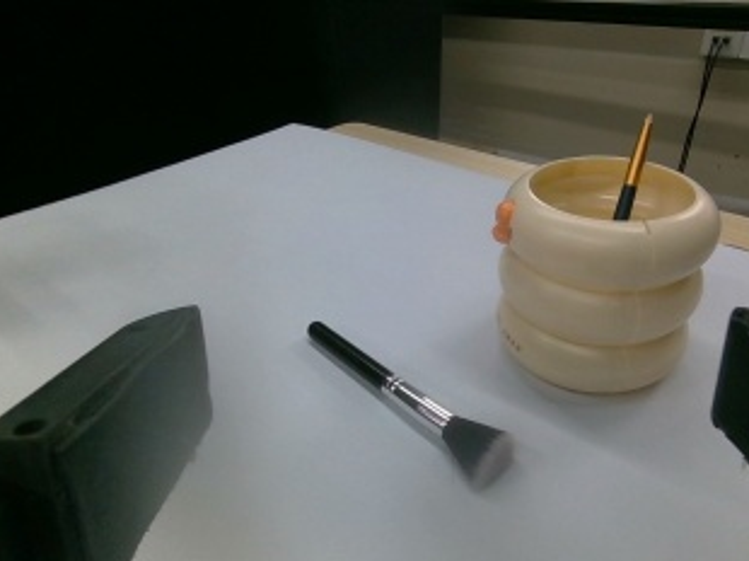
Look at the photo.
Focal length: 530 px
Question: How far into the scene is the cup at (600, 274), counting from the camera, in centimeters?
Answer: 22.9 centimeters or so.

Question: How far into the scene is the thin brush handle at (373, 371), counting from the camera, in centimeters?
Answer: 28.5 centimeters or so.

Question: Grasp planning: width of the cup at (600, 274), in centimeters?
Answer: About 9.4 centimeters, judging by the image.

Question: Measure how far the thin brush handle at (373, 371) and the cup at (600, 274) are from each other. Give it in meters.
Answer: It comes to 0.128 meters.

